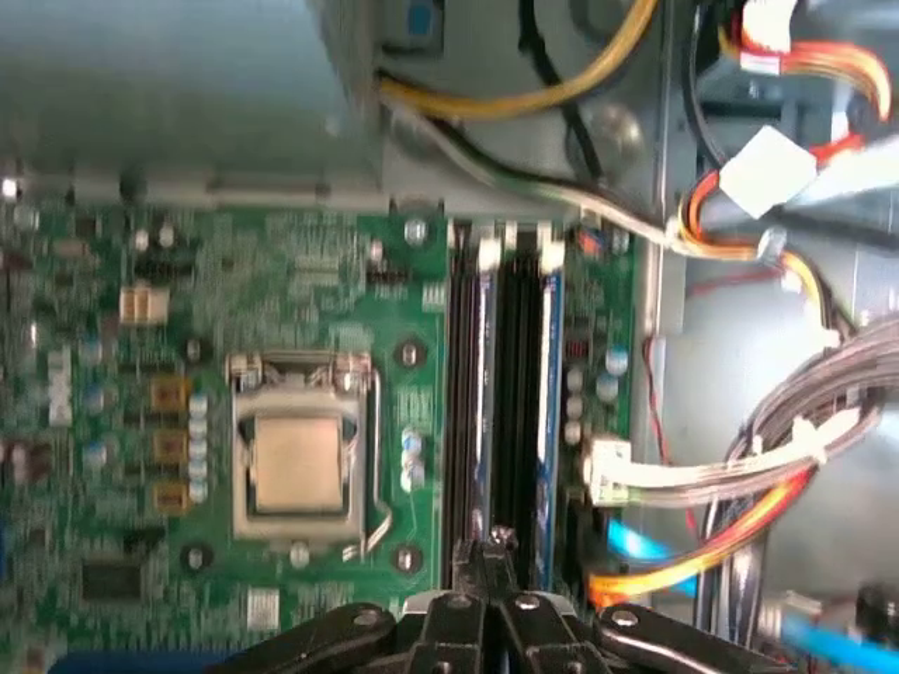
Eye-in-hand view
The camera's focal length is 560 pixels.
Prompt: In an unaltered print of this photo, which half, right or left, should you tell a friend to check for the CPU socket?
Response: Left.

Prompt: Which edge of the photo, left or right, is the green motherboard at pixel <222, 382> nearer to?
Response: Left.

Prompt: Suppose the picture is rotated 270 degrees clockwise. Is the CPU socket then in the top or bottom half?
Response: Bottom.

